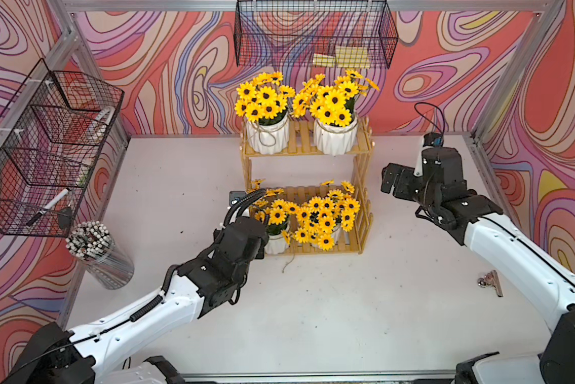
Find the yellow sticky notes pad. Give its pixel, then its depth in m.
(358, 57), 0.847 m
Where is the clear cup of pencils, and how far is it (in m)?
(90, 242), 0.771 m
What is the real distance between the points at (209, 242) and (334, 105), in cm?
33.4
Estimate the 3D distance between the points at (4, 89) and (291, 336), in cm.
78.8
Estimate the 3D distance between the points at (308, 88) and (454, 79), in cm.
63.3
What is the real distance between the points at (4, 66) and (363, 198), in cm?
81.0
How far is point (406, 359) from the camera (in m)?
0.809
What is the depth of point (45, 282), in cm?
86.1
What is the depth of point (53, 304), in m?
0.912
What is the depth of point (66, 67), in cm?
88.9
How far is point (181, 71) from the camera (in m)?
1.083
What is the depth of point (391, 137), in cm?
127.2
